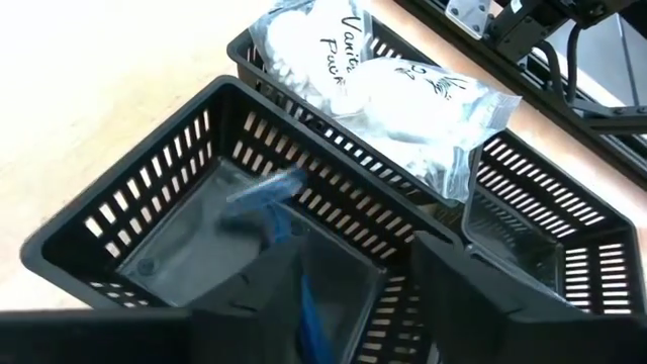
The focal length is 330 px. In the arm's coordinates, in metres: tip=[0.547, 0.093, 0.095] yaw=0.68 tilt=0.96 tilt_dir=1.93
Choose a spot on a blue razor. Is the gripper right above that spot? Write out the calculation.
Blue razor: pixel (265, 198)
Spot straight below the gripper: (281, 296)
Offset right in the image ≈ -0.018 m
Offset up in the image ≈ 0.048 m
Image right, in the arm's axes = (cos(yaw), sin(yaw)) = (cos(0.68), sin(0.68)) = (0.778, 0.629)
Image up, in the arm's axes = (-sin(yaw), cos(yaw)) = (-0.629, 0.778)
Move = offset right × image right + offset up × image up = -0.018 × (0.778, 0.629) + 0.048 × (-0.629, 0.778) = (-0.044, 0.026) m
Goal = tip + move = (0.547, 0.093) + (-0.044, 0.026) = (0.503, 0.119) m
Distance to move = √((-0.044)² + 0.026²) = 0.051 m
Lined up (within 0.02 m)? 0.051 ≥ 0.02, so no
